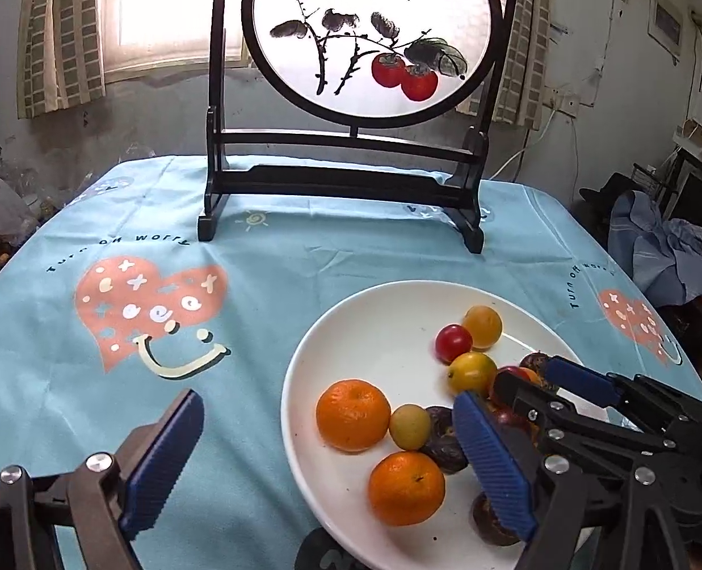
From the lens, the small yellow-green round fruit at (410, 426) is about 7.3 inches away.
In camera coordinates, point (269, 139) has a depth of 15.4 inches.
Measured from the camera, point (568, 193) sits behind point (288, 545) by 39.1 inches.
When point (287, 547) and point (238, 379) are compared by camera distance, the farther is point (238, 379).
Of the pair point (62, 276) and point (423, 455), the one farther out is point (62, 276).
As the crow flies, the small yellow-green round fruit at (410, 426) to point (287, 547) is 4.0 inches.
